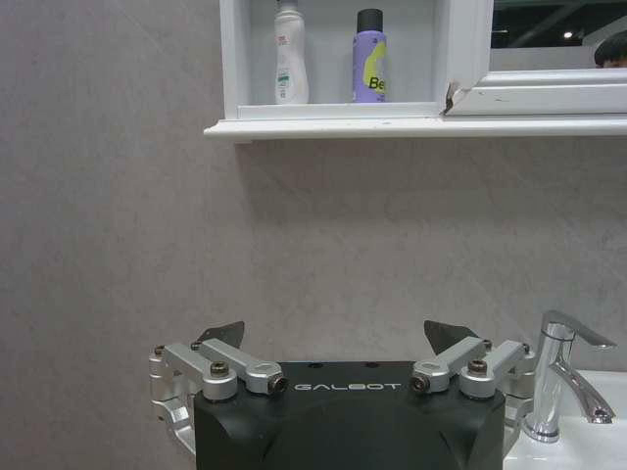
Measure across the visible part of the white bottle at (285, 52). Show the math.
Physical size ≈ 3.8 cm
Edges: (275, 52), (304, 52)
Apparent size = 304 - 275 = 29 px
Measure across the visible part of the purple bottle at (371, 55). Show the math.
Physical size ≈ 4.2 cm
Edges: (353, 55), (385, 55)
Apparent size = 385 - 353 = 32 px
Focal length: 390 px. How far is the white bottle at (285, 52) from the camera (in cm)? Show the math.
Depth = focal length × physical size / apparent size = 390 × 3.8 / 29 = 51.1 cm
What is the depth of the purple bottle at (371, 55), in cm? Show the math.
Depth = focal length × physical size / apparent size = 390 × 4.2 / 32 = 51.2 cm
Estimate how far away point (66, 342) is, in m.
0.710
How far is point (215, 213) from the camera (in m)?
0.635
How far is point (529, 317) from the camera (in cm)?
61.7
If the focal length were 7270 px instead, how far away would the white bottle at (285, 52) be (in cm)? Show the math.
Depth = focal length × physical size / apparent size = 7270 × 3.8 / 29 = 952.6 cm
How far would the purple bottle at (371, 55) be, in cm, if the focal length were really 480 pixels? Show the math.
Depth = focal length × physical size / apparent size = 480 × 4.2 / 32 = 63.0 cm
